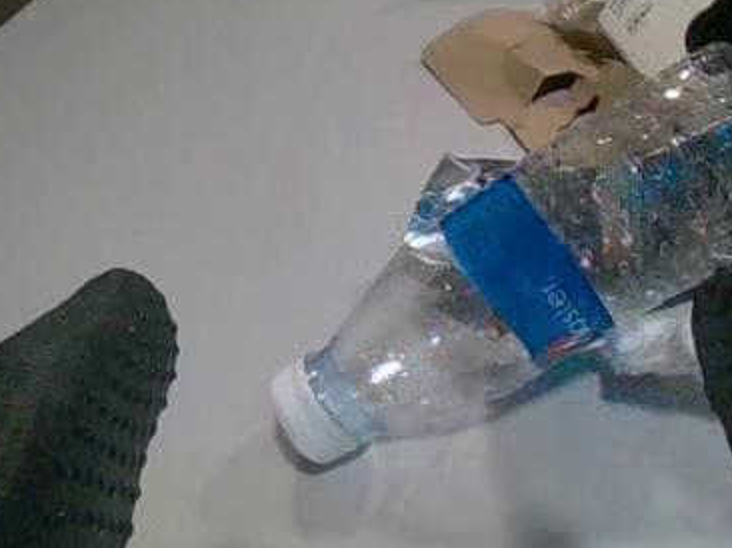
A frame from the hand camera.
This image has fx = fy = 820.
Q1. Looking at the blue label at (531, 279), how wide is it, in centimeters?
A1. 2.3

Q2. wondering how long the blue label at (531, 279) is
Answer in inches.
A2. 1.8

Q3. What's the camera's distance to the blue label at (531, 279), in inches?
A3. 7.6

